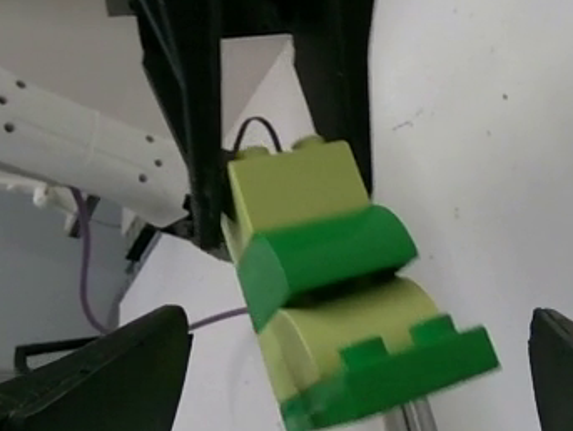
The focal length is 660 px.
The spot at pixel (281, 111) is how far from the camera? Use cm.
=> Looks like 79.7 cm.
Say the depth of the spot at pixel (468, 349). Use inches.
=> It's about 4.8 in away.
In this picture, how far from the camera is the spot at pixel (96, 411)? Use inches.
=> It's about 4.2 in away.
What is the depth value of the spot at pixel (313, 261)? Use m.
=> The depth is 0.144 m.
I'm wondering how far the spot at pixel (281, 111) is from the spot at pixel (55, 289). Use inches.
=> Just about 83.5 in.
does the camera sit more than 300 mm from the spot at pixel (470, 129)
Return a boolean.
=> True
